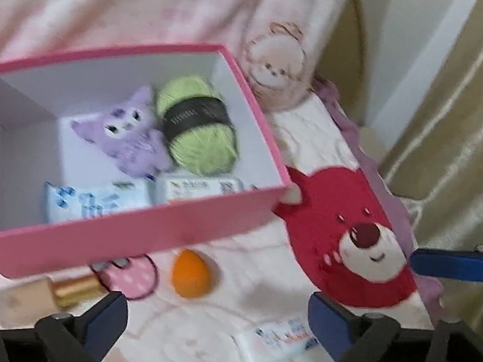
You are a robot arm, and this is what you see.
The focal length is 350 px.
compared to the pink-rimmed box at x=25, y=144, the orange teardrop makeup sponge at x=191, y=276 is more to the right in this shot.
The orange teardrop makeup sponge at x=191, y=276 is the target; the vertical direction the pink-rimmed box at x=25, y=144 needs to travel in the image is down.
